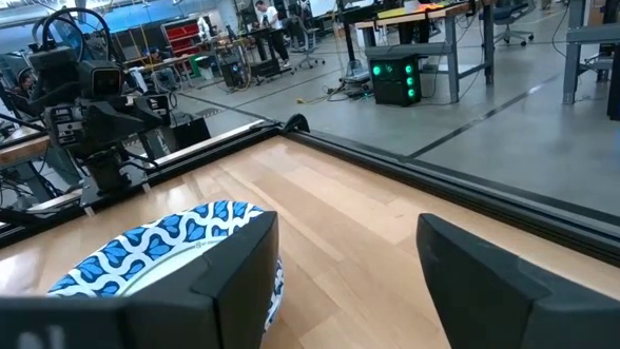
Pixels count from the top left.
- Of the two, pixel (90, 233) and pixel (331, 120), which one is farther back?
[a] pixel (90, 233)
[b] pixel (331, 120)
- b
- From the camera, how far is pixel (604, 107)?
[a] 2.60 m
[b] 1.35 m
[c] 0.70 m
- a
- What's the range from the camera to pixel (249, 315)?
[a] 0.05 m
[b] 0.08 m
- b
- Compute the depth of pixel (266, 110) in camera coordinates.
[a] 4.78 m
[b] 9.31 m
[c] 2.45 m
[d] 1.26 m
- a
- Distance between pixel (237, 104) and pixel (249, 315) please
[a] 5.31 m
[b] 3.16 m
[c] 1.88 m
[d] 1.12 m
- a
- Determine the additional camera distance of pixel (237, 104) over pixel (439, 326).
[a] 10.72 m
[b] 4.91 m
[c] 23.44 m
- b
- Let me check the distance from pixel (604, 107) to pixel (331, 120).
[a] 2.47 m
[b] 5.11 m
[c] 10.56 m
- a
